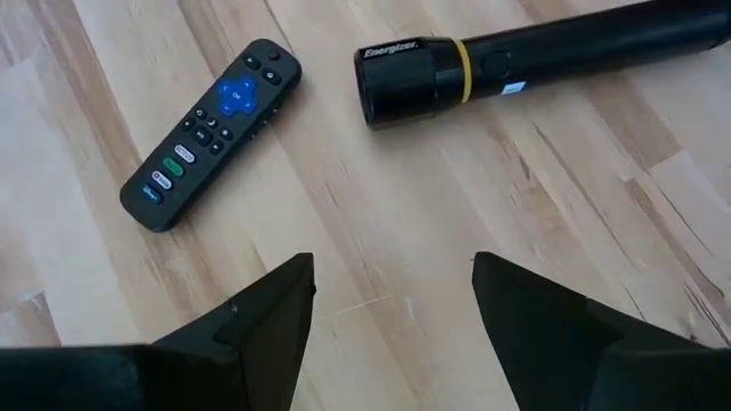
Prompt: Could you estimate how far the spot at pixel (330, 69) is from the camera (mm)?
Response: approx. 253 millimeters

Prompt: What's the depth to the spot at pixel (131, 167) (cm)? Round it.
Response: approx. 25 centimeters

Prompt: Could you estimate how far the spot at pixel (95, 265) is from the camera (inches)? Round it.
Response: approx. 9 inches

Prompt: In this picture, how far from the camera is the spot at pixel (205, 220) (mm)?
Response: approx. 238 millimeters

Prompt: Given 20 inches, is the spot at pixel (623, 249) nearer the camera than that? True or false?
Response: true

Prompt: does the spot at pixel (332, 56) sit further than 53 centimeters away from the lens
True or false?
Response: false

